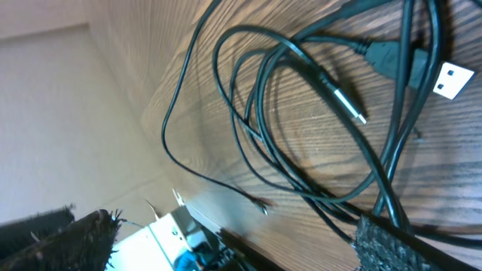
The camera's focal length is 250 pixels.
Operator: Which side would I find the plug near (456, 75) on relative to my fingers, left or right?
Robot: Hmm, right.
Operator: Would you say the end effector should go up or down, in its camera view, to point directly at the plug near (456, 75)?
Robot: It's up.
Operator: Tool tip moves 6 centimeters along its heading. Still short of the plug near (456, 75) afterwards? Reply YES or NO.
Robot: NO
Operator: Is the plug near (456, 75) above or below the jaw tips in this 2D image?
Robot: The plug near (456, 75) appears above the jaw tips in the 2D image.
